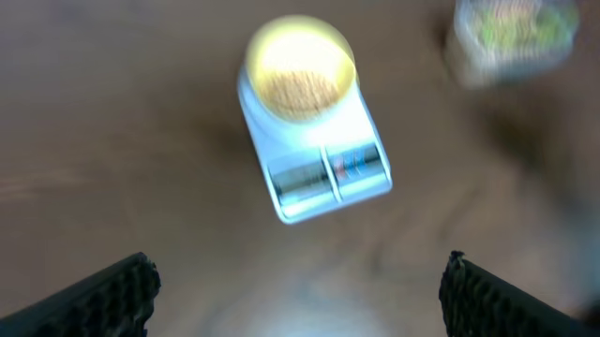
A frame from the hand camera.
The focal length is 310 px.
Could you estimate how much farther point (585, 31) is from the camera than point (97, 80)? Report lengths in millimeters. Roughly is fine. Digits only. 114
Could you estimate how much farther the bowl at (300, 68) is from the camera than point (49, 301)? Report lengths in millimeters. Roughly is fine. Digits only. 300
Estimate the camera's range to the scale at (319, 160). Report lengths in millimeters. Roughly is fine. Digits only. 365
